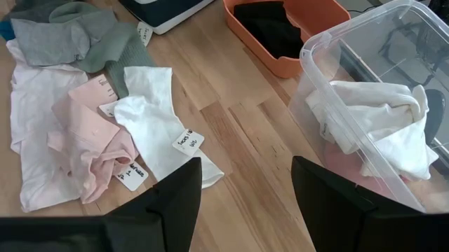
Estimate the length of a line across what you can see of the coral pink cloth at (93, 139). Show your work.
Actual size ~ 13.3 cm
Opposite edges: (67, 95), (114, 174)
Size in pixels = sqrt((114 - 67)**2 + (174 - 95)**2) = 92 px
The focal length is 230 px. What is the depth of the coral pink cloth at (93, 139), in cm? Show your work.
Depth = focal length * actual size / size in pixels = 230 * 13.3 / 92 = 33.2 cm
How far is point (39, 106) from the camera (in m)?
0.378
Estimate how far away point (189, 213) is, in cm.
8.2
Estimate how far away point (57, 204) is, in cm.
32.8
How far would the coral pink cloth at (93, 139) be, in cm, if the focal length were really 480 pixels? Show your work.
Depth = focal length * actual size / size in pixels = 480 * 13.3 / 92 = 69.4 cm
